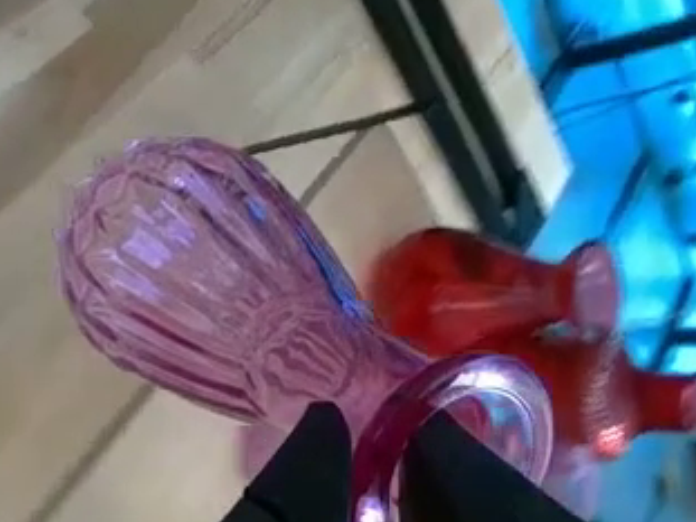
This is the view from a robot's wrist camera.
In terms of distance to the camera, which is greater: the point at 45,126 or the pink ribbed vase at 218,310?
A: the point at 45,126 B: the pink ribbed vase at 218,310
A: the point at 45,126
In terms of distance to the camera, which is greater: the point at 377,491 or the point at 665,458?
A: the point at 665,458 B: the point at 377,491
A: the point at 665,458
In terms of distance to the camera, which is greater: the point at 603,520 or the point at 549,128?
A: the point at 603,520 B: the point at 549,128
A: the point at 603,520
